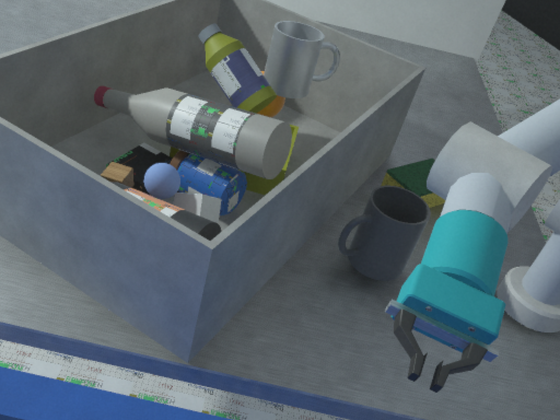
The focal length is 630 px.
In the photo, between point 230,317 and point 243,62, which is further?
point 243,62

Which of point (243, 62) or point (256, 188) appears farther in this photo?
point (256, 188)

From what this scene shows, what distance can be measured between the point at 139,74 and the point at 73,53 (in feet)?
0.57

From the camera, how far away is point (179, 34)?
1081 millimetres

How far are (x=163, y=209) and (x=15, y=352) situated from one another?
1.17m

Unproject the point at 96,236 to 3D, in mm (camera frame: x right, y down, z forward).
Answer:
(-195, 28, 655)

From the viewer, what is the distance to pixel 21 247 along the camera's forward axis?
0.74 metres

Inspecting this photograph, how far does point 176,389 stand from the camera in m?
1.64

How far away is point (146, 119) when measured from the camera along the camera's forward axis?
842 millimetres

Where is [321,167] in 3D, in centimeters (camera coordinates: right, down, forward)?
(4.9, -5.1, 76.6)

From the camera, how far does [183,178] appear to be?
0.86m

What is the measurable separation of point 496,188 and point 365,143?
381mm

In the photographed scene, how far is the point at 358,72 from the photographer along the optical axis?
107.7 centimetres

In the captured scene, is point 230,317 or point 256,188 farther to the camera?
point 256,188

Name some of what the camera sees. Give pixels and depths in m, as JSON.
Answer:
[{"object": "bottle", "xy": [206, 128], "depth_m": 0.802}, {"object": "mug", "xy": [385, 235], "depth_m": 0.812}]

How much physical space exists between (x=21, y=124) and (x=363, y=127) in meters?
0.47

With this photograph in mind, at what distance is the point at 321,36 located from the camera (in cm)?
94.7

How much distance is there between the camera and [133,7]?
1.39 meters
